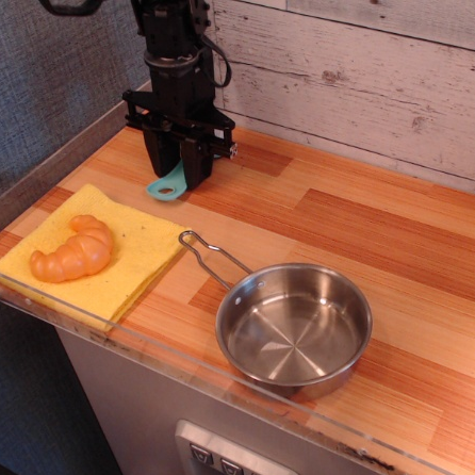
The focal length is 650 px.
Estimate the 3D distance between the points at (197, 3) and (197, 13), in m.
0.007
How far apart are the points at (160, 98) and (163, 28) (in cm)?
5.8
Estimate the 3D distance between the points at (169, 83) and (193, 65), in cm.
2.2
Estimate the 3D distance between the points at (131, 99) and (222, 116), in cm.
7.9
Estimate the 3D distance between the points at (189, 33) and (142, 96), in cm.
7.7
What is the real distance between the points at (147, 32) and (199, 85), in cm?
5.9
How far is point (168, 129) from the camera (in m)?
0.522
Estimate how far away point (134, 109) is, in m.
0.531
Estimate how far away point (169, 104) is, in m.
0.496
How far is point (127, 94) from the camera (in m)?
0.523
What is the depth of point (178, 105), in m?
0.493
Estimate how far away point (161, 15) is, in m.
0.451
